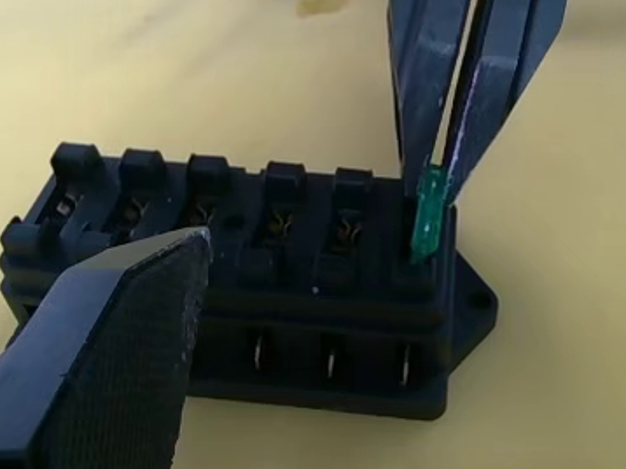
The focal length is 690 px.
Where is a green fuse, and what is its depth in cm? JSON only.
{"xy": [432, 186], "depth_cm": 13.3}
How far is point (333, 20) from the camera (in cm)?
23.1
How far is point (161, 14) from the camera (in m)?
0.235
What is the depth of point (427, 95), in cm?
13.0
